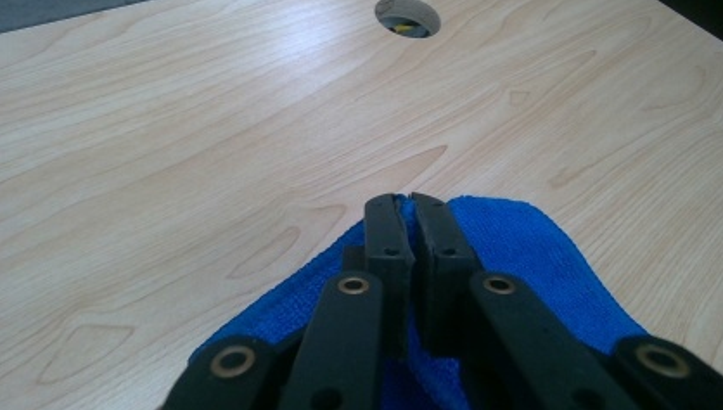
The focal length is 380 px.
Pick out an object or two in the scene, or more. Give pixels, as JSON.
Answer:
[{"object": "cloth", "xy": [524, 248]}]

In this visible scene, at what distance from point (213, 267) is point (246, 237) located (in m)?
0.02

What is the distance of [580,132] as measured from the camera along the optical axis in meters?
0.24

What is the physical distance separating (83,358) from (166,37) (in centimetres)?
17.9

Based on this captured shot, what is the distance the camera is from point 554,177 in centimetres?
21.4

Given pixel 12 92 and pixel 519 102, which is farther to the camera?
pixel 519 102

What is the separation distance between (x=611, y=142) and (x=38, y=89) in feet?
1.07

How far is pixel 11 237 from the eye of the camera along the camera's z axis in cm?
15.1

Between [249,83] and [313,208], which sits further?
[249,83]

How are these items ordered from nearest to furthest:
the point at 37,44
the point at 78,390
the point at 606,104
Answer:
the point at 78,390 < the point at 37,44 < the point at 606,104

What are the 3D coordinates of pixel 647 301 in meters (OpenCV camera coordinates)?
(0.141, 0.048, 0.183)

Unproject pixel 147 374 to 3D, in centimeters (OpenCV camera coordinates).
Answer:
(-7.7, 6.1, 13.4)

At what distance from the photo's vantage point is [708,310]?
186 mm

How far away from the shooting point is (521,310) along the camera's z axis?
0.211 ft

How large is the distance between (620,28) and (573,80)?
4.01 inches

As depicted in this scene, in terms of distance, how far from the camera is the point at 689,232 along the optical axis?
0.21m

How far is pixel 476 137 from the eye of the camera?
0.723 feet

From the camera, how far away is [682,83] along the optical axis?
0.938ft
